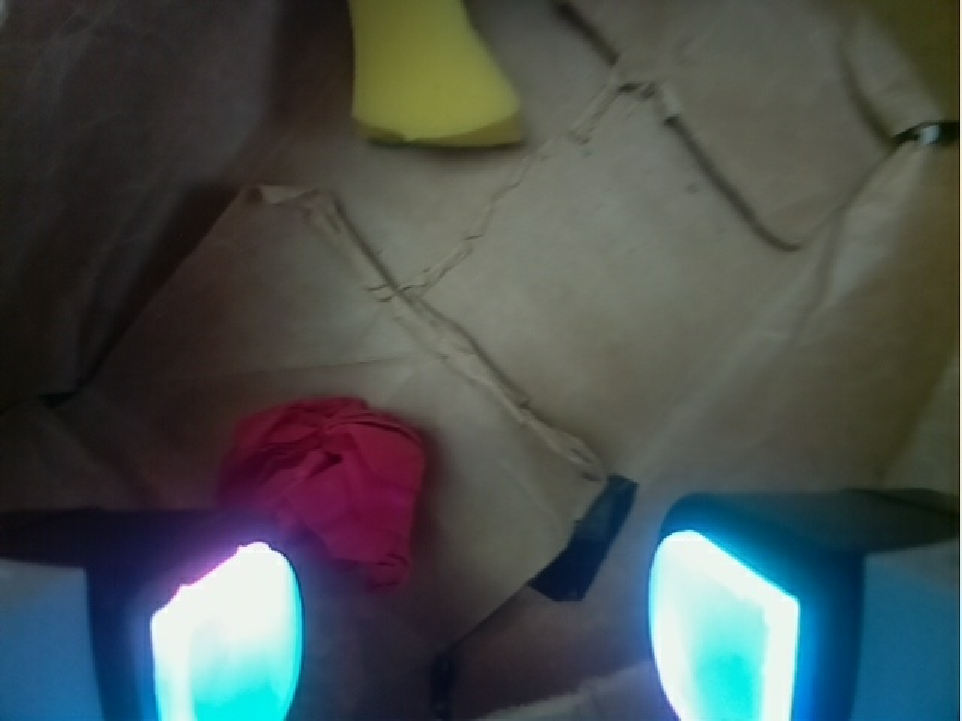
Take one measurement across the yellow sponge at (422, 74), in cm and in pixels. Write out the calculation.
True span: about 4.2 cm
Edge pixels: (353, 74), (504, 74)
Apparent span = 504 - 353 = 151 px
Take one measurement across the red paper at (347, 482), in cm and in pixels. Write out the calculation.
True span: about 6.1 cm
Edge pixels: (240, 425), (415, 519)
Apparent span = sqrt((415 - 240)^2 + (519 - 425)^2) = 199 px
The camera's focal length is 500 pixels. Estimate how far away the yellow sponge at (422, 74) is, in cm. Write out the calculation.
Distance = focal length * true span / apparent span = 500 * 4.2 / 151 = 13.9 cm
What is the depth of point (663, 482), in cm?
18.3
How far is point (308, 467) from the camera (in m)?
0.14
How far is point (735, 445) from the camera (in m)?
0.18
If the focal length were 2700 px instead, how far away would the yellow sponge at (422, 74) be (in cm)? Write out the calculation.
Distance = focal length * true span / apparent span = 2700 * 4.2 / 151 = 75.1 cm
